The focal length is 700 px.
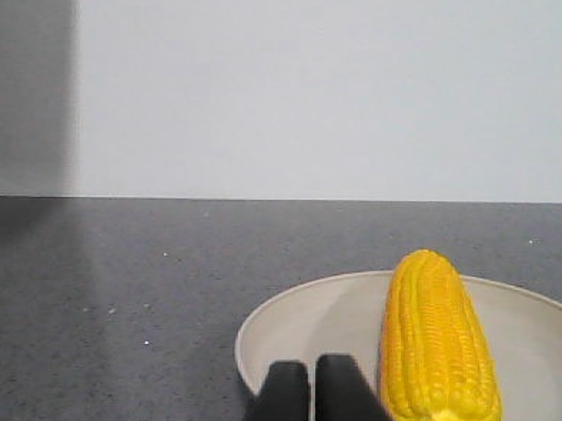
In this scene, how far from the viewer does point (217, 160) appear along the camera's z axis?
71.3 cm

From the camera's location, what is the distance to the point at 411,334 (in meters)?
0.37

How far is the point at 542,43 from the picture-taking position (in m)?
0.65

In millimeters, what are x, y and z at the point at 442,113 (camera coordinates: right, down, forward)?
(157, -94, 679)

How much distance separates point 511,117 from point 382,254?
0.22m

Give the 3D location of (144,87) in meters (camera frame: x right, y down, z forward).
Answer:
(-0.133, -0.120, 0.698)

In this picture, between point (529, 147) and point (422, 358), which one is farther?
point (529, 147)

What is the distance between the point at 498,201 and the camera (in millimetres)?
699

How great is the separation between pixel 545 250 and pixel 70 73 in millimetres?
472

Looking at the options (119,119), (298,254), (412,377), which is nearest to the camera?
(412,377)

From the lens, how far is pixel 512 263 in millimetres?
549

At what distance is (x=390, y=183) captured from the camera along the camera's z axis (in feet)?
2.32

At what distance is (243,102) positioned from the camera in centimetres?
69.1

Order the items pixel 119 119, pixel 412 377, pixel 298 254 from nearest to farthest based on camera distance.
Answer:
pixel 412 377, pixel 298 254, pixel 119 119

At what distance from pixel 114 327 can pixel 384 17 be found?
381mm

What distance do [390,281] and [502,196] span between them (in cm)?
27.0

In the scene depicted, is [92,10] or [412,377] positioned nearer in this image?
[412,377]

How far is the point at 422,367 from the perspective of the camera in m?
0.34

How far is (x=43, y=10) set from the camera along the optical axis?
68.2cm

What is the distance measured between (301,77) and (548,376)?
395 millimetres

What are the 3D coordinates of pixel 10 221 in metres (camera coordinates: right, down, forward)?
(-0.249, 0.011, 0.660)

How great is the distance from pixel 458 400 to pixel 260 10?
0.45 m

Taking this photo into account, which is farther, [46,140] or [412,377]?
[46,140]
